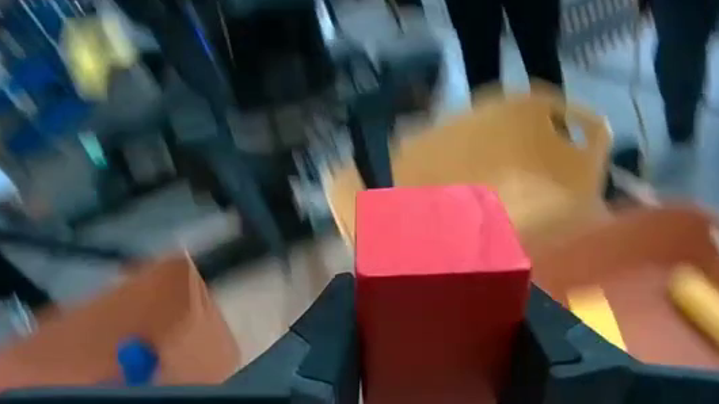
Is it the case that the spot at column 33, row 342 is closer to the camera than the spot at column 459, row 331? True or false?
False.
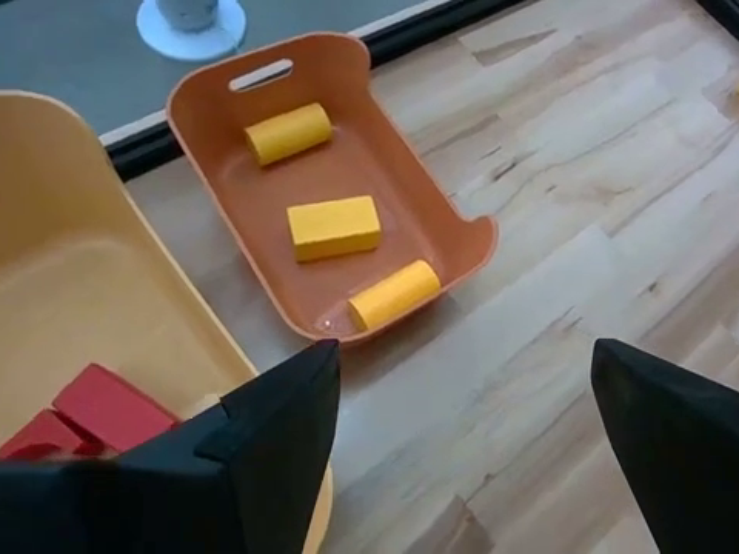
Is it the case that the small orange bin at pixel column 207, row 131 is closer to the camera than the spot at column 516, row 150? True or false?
True.
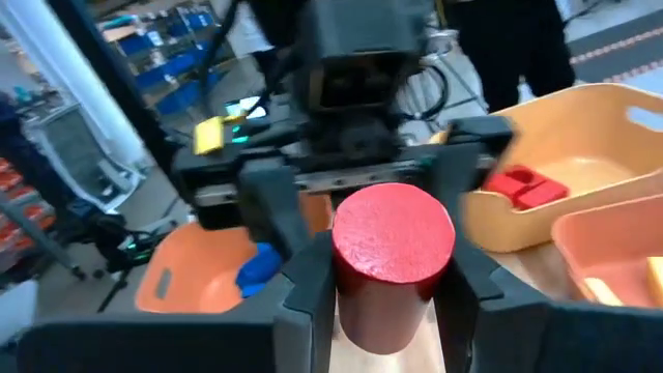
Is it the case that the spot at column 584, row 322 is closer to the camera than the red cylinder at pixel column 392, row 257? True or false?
True.
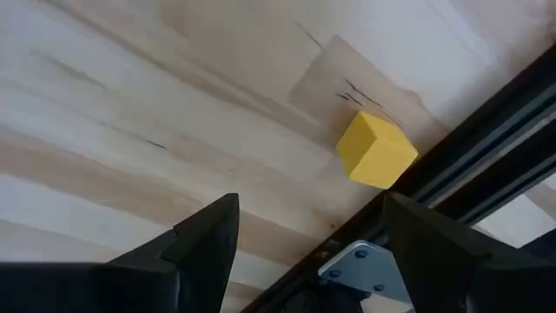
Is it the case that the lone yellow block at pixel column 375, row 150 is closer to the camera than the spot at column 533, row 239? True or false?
True.
